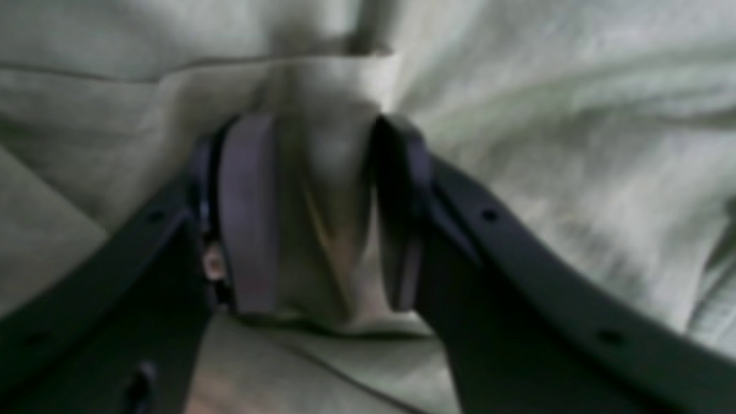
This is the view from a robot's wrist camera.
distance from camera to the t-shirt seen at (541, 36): 0.11m
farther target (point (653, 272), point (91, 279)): point (653, 272)
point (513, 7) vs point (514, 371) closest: point (514, 371)
